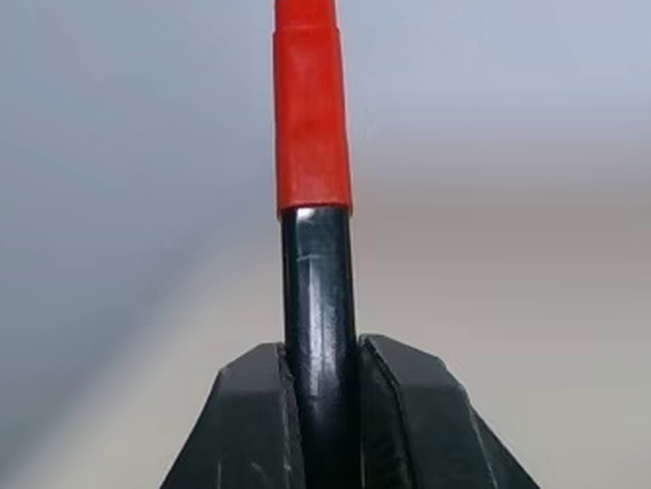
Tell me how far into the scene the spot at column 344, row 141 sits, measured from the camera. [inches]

Around 4.2 in.

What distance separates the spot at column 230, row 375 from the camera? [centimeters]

The depth is 9.0 cm.

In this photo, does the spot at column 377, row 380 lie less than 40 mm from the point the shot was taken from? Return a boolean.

False

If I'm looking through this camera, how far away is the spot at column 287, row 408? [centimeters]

Approximately 8.1 cm.

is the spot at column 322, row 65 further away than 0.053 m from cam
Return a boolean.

True

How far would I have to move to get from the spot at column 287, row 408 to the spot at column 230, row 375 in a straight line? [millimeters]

Looks like 12 mm.

